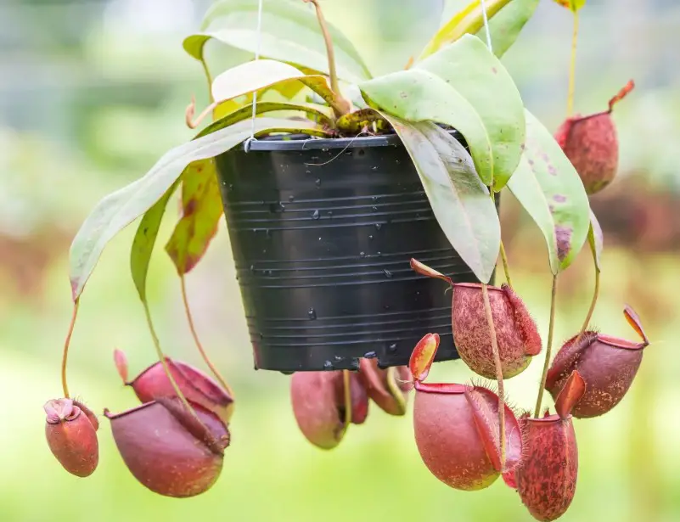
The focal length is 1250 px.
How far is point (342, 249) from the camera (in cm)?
68.7
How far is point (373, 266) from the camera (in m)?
0.69
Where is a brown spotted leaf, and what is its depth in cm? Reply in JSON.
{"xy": [552, 195], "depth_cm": 65.6}
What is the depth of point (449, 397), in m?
0.60
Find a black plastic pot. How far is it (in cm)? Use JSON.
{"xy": [336, 253], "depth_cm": 68.9}
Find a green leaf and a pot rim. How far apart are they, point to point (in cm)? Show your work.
Green leaf: at (154, 189), depth ≈ 66.2 cm
Pot rim: at (324, 142), depth ≈ 67.2 cm
Offset in the image plane ≈ 9.4 cm
Depth offset = 67.2 - 66.2 = 1.0 cm
Distance = sqrt(offset in the image plane^2 + depth offset^2) = sqrt(9.4^2 + 1.0^2) = 9.5 cm
